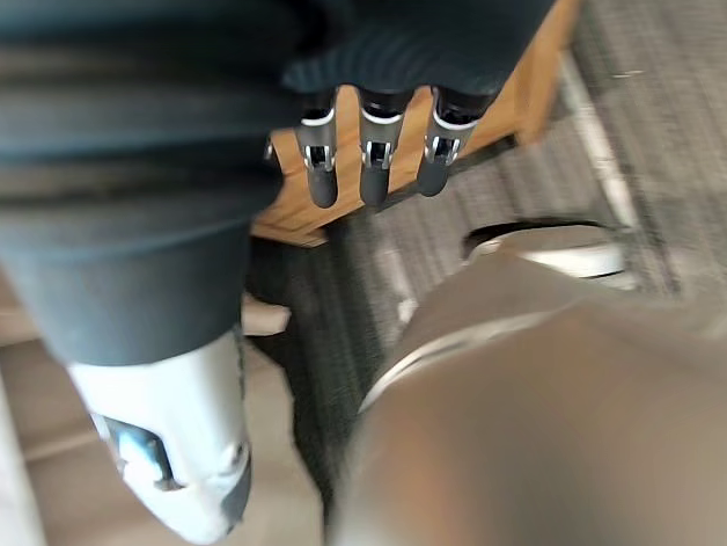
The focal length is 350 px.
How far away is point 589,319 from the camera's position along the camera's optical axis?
14.8 cm

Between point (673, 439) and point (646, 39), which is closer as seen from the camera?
point (673, 439)

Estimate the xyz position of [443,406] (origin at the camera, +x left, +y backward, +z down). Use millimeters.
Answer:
(-29, -127, 49)

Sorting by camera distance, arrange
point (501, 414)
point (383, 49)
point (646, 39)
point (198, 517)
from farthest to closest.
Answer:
point (646, 39) > point (501, 414) > point (198, 517) > point (383, 49)

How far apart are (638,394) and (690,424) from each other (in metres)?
0.015

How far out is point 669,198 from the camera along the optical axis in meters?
0.486

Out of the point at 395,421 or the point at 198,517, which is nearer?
the point at 198,517

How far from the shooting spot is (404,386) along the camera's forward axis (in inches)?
5.59

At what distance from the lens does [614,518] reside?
87 mm

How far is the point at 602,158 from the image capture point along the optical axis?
51.6cm

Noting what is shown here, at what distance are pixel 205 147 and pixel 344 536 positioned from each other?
11.8 centimetres

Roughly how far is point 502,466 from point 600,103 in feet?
1.970

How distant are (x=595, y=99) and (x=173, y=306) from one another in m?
0.651

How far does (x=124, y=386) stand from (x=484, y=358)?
122 millimetres

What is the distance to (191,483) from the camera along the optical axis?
0.080 meters

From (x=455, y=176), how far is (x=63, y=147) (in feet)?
1.955

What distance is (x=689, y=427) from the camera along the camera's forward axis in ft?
0.327

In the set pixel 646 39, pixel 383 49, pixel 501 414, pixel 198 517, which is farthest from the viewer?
pixel 646 39

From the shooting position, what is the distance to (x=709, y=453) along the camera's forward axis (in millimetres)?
93

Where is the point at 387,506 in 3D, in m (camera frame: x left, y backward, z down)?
(-0.007, -0.106, 0.072)

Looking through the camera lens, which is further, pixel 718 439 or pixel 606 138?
pixel 606 138

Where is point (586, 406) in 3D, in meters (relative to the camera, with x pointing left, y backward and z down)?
(-0.072, -0.113, 0.043)

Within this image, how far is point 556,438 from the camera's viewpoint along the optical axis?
107 millimetres
